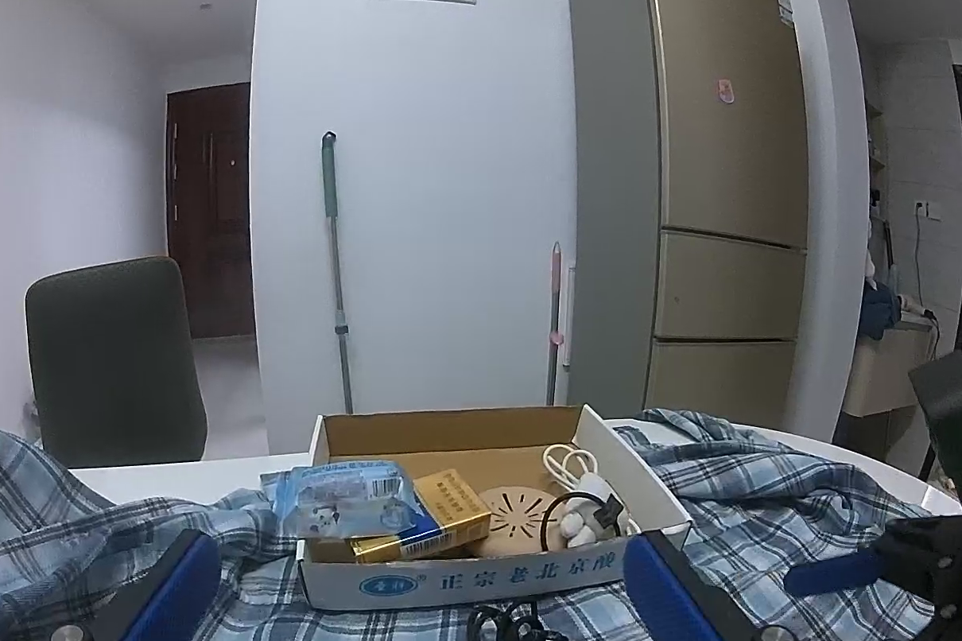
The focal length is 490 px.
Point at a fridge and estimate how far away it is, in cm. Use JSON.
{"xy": [690, 258], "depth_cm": 94.0}
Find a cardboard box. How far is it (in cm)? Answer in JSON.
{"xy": [491, 445], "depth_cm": 43.3}
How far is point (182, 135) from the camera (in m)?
3.253
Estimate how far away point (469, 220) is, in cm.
133.5
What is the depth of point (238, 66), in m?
3.113
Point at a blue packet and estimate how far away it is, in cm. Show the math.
Pixel: (341, 499)
Edge pixels: (272, 505), (415, 494)
Apparent span = sqrt((415 - 272)**2 + (505 - 494)**2) = 143 px
True span ~ 8.1 cm
Depth = focal length * true span / apparent span = 490 * 8.1 / 143 = 27.8 cm
